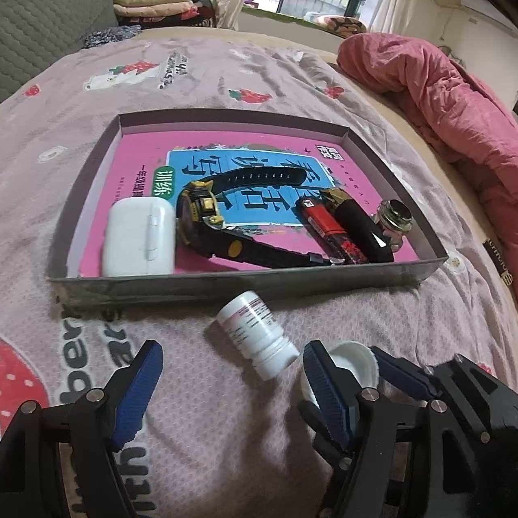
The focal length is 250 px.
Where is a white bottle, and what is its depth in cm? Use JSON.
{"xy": [255, 333], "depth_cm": 12.8}
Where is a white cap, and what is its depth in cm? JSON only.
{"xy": [357, 358], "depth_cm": 14.0}
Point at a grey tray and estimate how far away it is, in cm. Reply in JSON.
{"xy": [239, 284], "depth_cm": 13.5}
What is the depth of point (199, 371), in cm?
13.7
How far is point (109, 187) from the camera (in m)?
0.19
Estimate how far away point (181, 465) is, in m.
0.11
